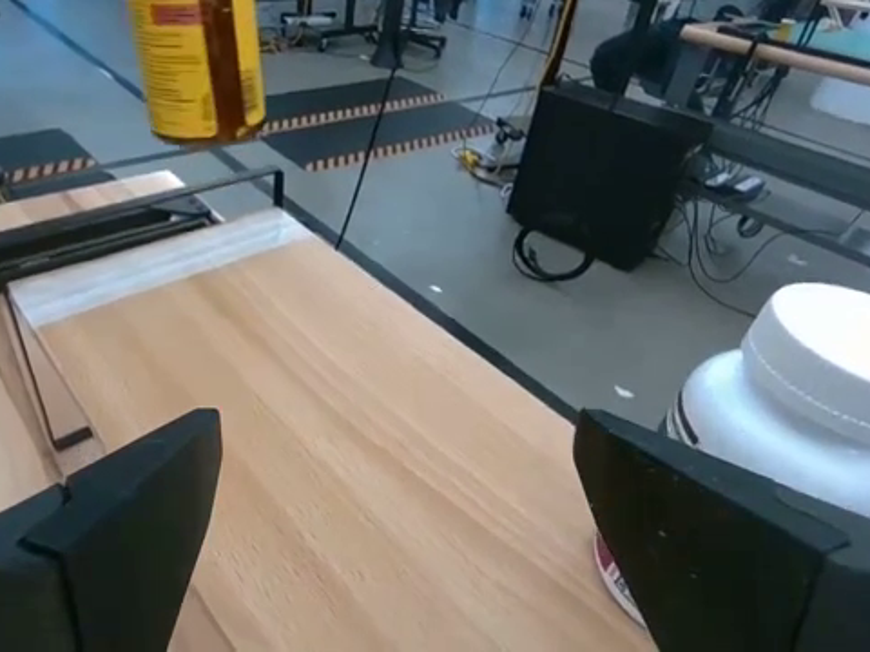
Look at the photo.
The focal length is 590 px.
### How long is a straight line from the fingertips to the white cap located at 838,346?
Close to 5.0 in.

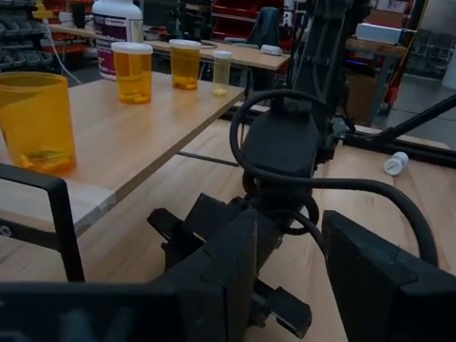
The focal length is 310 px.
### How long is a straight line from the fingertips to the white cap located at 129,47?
Close to 13.0 in.

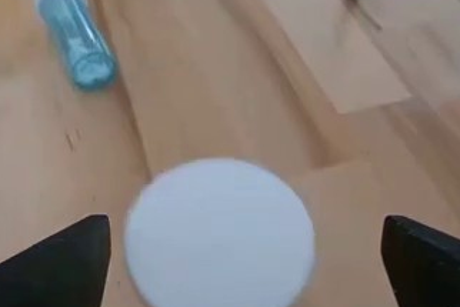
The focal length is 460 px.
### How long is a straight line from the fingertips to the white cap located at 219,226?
Close to 0.3 in.

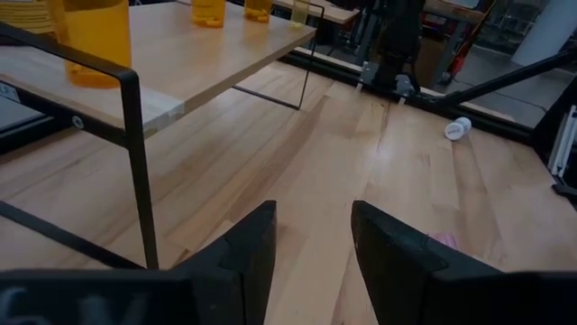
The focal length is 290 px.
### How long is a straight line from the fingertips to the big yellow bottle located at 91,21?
Close to 6.8 in.

